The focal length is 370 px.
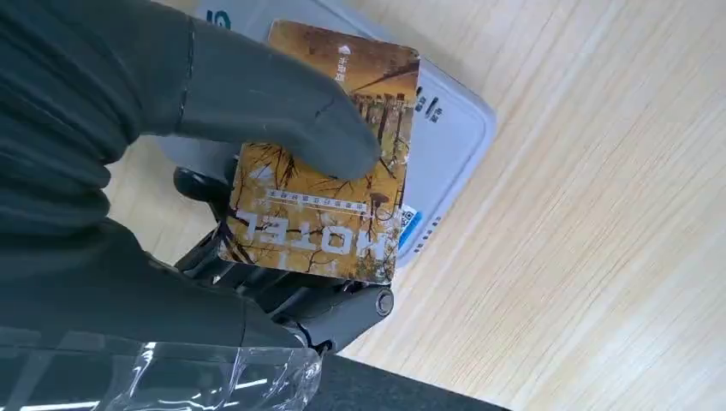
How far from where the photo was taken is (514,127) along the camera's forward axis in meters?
0.184

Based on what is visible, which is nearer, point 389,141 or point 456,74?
point 389,141

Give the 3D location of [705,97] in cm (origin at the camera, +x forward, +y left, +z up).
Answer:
(19.7, -18.4, 6.0)

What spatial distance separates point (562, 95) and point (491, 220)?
0.235 ft

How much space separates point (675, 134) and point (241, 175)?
0.756 ft

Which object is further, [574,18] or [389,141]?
[574,18]

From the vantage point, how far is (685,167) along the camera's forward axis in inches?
8.36

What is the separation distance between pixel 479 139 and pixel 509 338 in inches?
5.69

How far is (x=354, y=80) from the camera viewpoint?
0.391 ft

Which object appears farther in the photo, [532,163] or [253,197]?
[532,163]

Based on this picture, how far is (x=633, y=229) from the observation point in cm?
22.3

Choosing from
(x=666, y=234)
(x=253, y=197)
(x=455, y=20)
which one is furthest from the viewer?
(x=666, y=234)

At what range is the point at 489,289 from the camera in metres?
0.220

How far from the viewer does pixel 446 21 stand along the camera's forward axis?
0.526ft

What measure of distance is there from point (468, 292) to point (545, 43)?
0.137m

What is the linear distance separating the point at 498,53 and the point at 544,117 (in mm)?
42

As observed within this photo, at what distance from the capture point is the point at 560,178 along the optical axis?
7.88 inches

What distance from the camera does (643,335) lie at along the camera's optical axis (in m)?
0.260

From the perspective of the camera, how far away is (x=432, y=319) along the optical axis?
21.9 cm

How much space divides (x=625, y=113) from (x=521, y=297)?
11.7cm

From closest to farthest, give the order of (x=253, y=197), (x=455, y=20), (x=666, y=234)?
(x=253, y=197), (x=455, y=20), (x=666, y=234)

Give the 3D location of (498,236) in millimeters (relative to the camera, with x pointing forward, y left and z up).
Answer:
(207, -75, -16)

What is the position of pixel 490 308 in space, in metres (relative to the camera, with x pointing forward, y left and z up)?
(0.225, -0.078, -0.061)
